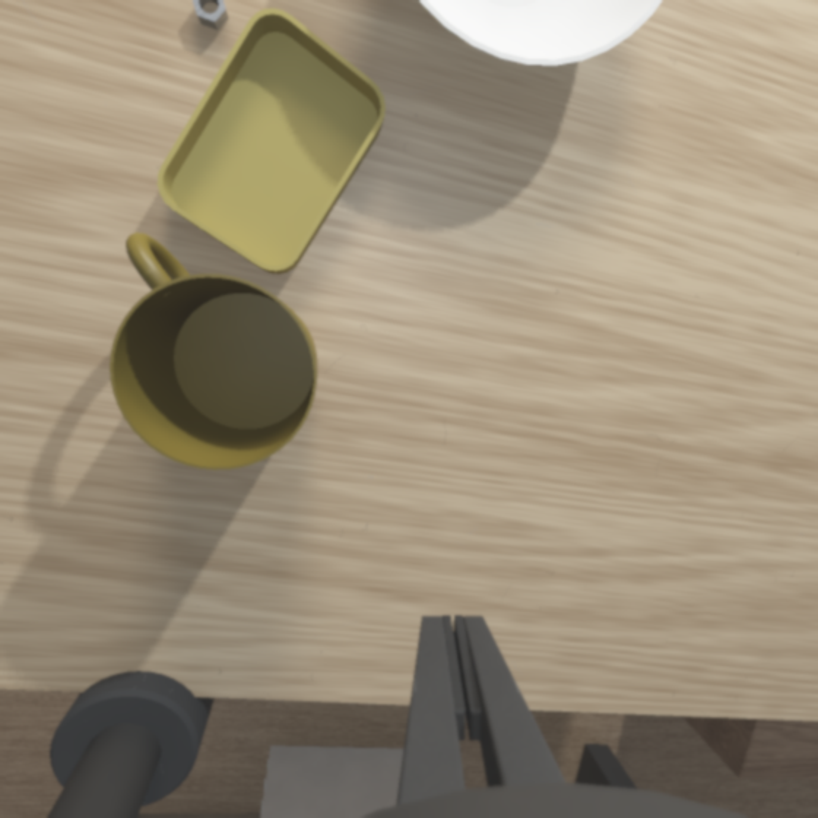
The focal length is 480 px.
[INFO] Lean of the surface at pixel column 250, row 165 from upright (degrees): 90 deg
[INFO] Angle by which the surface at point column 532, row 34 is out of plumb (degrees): 55 deg
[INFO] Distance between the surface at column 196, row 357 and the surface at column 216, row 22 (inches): 7.4 inches
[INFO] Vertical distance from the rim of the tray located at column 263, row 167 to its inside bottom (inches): 0.6 inches
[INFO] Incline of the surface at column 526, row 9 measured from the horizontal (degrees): 5 deg
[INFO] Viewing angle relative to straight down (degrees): 13 deg
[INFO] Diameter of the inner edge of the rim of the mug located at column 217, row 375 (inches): 3.4 inches
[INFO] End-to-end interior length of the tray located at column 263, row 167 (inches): 4.7 inches
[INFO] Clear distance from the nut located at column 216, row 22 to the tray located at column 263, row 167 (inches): 0.7 inches
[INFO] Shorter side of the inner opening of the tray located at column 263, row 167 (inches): 3.2 inches
